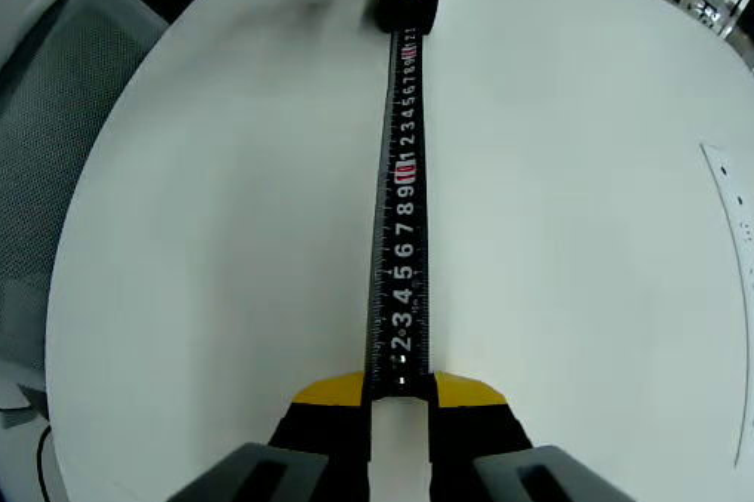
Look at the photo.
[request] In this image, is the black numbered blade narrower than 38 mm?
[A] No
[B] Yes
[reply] [B] Yes
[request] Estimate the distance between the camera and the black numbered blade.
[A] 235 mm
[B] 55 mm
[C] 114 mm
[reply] [C] 114 mm
